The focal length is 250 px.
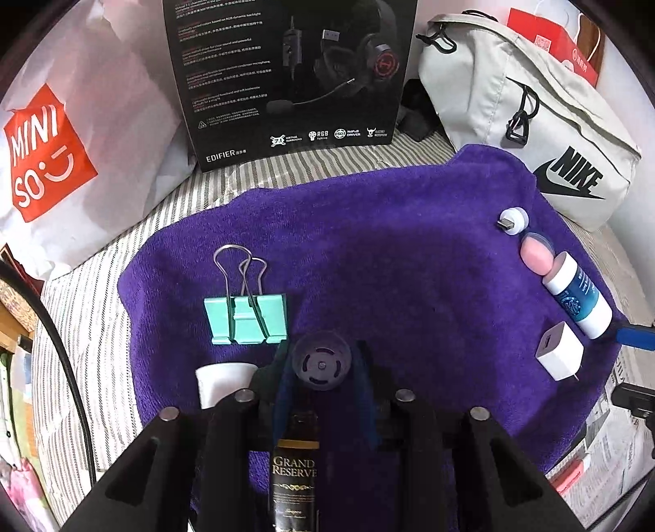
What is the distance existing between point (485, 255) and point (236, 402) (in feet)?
0.622

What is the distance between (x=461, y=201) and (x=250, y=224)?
0.169m

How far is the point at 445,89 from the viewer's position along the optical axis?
197 millimetres

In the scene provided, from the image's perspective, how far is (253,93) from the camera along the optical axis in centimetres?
16.3

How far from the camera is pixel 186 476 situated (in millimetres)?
49

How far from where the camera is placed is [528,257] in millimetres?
155

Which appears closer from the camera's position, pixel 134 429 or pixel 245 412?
pixel 245 412

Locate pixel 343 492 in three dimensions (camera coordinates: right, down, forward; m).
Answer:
(0.010, 0.101, 0.090)

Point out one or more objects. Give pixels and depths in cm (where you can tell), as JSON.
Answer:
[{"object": "purple towel", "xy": [389, 254], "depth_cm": 16.0}, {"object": "black Edifier headset box", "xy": [295, 77], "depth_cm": 16.0}, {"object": "Miniso bag", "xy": [61, 155]}, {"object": "white USB adapter", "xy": [513, 219], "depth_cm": 16.5}, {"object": "white tube", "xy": [221, 382], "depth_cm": 9.3}, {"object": "small dark bottle", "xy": [295, 470], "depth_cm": 8.9}]

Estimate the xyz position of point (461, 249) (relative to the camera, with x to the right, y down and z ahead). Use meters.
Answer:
(0.102, -0.025, 0.165)

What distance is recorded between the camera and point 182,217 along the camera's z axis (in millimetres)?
186

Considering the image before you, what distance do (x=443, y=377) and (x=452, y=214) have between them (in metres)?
0.130

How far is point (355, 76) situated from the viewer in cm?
16.9

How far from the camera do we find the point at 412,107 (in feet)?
0.878

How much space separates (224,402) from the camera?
0.234 feet

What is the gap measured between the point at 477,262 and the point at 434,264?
3.9 cm

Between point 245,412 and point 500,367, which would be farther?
point 500,367

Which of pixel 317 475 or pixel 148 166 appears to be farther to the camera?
pixel 148 166
